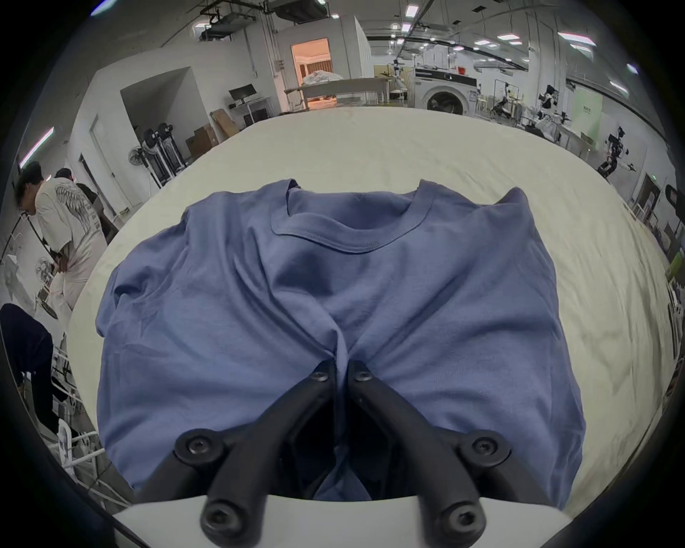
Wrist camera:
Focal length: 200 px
- Which is closer to the camera if you compare the spot at (190, 167) and the spot at (270, 277)?
(1) the spot at (190, 167)
(2) the spot at (270, 277)
- (2)
- Depth of the spot at (392, 272) from the viewer?
(1) 17.3 centimeters
(2) 3.7 centimeters
(3) 1.7 centimeters
(4) 8.0 centimeters
- (1)
- I want to know how far the spot at (384, 341) is from the camera.
(1) 21.6 centimeters
(2) 10.6 centimeters
(3) 15.2 centimeters
(4) 30.7 centimeters
- (3)
